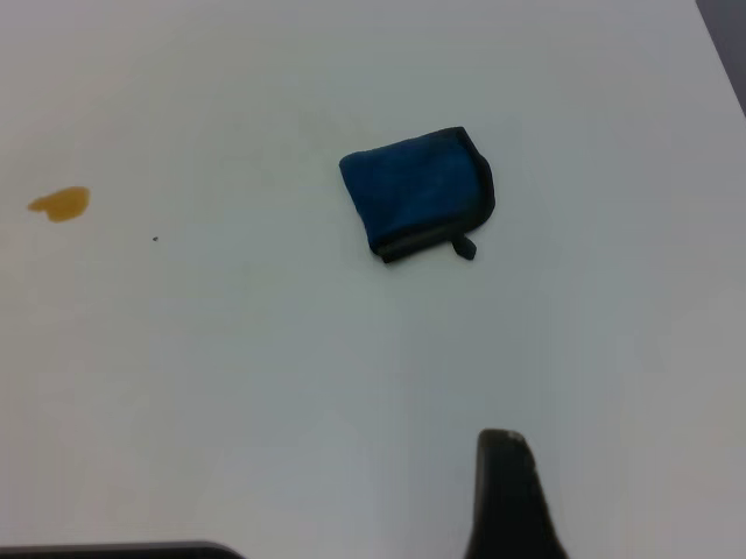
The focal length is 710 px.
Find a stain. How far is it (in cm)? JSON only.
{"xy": [61, 204], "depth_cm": 60.5}
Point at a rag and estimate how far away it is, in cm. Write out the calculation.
Pixel: (419, 193)
Edge pixels: (361, 219), (493, 185)
Apparent span = √((493 - 361)² + (219 - 185)²) = 136 px
Physical span ≈ 11.4 cm
Distance from the camera = focal length × physical span / apparent span = 710 × 11.4 / 136 = 59.5 cm
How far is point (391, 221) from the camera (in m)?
0.56
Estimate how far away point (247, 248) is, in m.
0.57
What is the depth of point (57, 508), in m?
0.47
